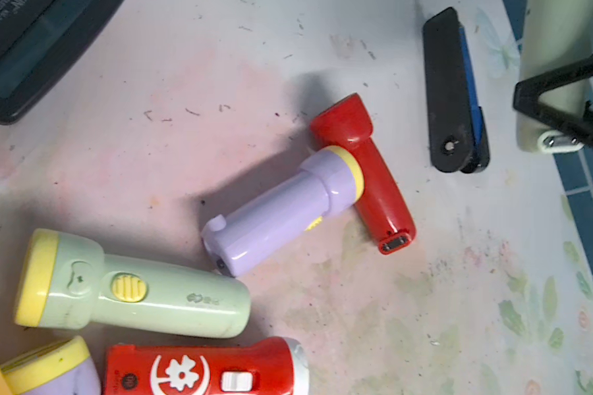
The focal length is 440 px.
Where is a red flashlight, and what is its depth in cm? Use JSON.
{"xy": [340, 126], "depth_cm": 33.2}
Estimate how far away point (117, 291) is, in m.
0.225
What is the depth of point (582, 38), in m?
0.244
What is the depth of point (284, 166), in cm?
34.2
